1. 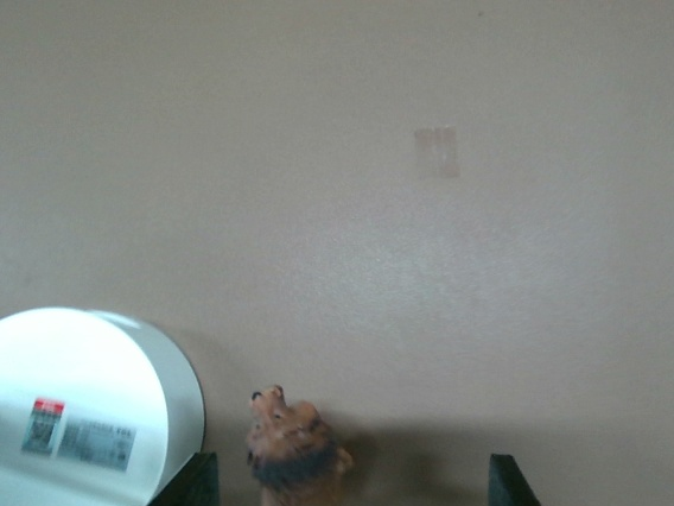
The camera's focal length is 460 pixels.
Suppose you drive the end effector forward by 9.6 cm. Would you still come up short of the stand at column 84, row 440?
No.
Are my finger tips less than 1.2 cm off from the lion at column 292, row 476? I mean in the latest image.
No.
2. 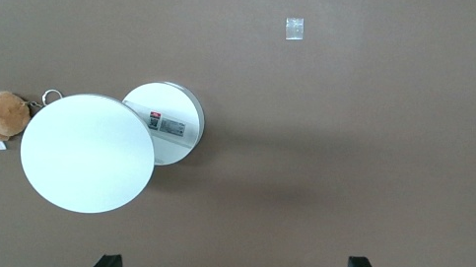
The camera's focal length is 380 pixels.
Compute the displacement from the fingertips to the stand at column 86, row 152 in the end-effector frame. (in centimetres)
Left: 15.1 cm; up: 1.6 cm; forward: 19.0 cm.
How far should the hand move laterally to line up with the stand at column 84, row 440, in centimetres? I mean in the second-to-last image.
Left: 12.8 cm.
